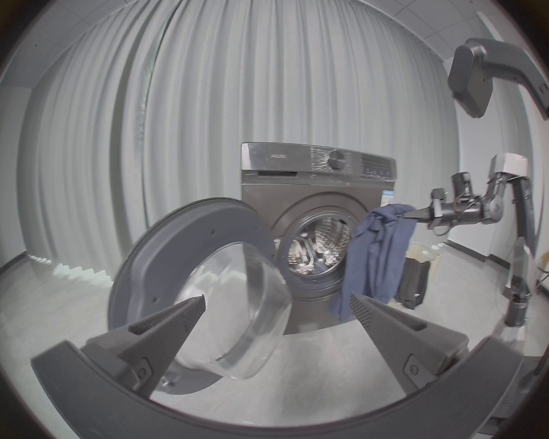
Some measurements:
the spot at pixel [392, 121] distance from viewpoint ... 99.0 cm
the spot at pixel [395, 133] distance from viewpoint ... 102.0 cm
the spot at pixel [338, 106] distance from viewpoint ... 92.0 cm
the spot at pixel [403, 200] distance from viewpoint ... 117.9 cm
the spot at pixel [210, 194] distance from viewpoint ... 91.4 cm
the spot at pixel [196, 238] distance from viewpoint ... 20.8 cm
